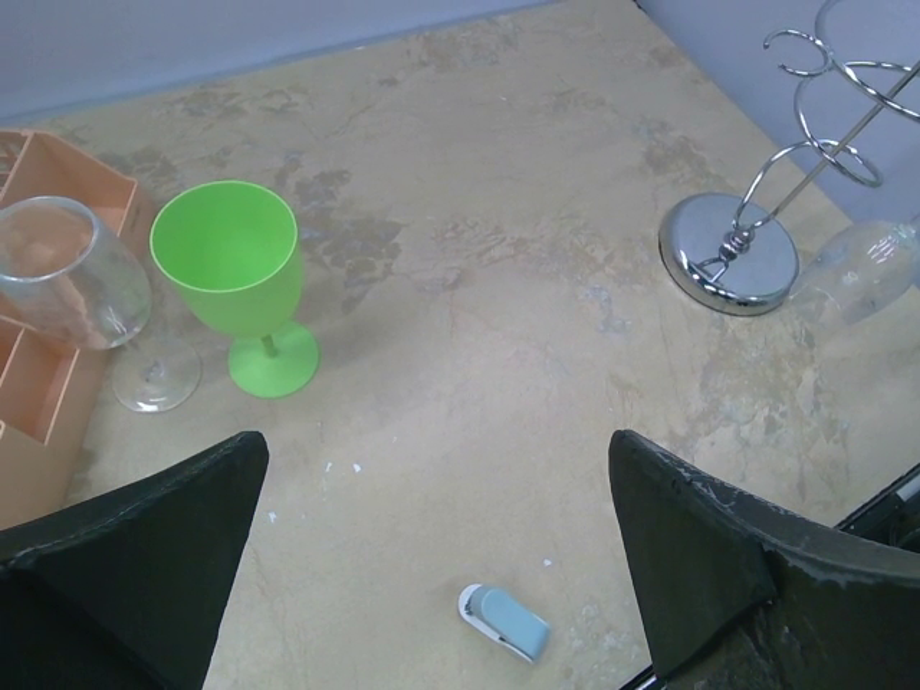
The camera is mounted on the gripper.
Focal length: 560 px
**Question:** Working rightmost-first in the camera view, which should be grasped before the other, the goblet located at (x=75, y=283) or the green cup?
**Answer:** The green cup.

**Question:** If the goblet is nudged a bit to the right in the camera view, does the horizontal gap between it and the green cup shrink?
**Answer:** Yes.

